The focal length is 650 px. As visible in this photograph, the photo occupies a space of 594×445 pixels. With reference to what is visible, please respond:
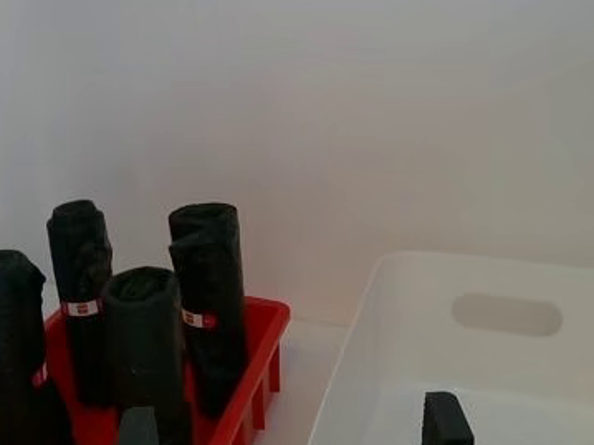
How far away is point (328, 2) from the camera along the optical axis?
0.513 meters

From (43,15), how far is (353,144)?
30.3cm

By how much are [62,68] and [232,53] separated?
169 millimetres

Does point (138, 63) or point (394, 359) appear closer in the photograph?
point (394, 359)

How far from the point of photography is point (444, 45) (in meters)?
0.504

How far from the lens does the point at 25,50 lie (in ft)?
1.955

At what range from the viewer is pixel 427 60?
1.676ft

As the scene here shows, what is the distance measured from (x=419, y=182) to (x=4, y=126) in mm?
405

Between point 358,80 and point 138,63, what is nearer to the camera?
point 358,80

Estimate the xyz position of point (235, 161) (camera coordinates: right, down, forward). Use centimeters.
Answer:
(-5.5, -5.5, 58.6)

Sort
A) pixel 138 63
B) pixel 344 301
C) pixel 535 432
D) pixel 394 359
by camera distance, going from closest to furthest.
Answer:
pixel 535 432 < pixel 394 359 < pixel 138 63 < pixel 344 301

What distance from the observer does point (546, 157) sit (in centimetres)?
51.7

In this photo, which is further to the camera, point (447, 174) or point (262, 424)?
point (447, 174)

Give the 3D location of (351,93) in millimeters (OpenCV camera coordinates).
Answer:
(45, -106, 536)

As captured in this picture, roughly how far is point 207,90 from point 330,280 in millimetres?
206

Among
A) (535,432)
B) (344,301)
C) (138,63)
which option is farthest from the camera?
(344,301)

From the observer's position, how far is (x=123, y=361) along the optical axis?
0.344 metres

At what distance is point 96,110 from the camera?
23.67 inches

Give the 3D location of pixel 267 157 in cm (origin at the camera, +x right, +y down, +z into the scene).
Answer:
(-2.7, -5.7, 57.8)

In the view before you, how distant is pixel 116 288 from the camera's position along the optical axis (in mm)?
347

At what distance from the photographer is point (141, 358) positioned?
34.2cm

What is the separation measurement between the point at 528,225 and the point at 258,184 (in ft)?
0.763

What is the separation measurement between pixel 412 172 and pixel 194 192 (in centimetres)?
20.3
